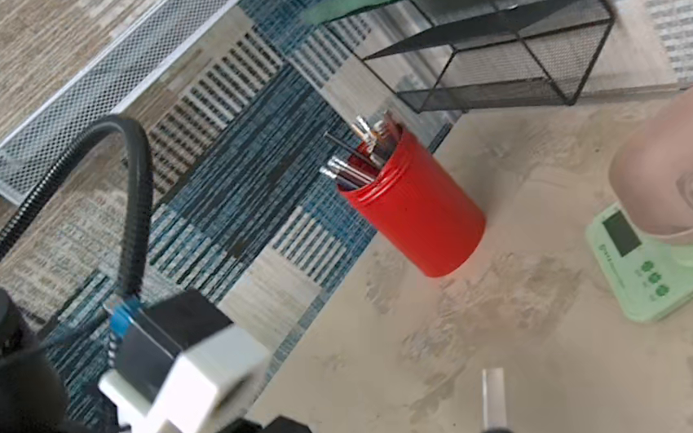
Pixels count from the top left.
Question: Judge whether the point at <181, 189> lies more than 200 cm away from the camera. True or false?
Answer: False.

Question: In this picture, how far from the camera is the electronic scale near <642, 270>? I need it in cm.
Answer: It's 42.0 cm away.

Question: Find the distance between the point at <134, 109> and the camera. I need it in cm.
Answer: 81.1 cm or so.

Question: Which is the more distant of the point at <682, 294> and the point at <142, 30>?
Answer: Probably the point at <142, 30>.

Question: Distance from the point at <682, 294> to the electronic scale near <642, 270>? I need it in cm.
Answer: Looks like 4.5 cm.

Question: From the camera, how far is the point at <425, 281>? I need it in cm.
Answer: Depth: 69.7 cm.

